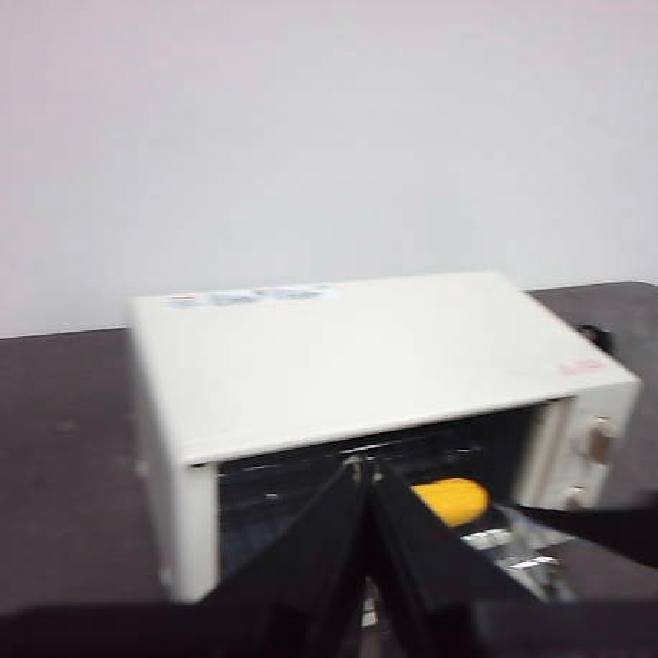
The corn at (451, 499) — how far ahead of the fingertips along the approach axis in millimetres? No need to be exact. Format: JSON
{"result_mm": 342}

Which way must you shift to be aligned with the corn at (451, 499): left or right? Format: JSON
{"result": "right"}

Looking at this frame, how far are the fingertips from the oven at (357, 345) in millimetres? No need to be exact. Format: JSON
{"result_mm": 385}

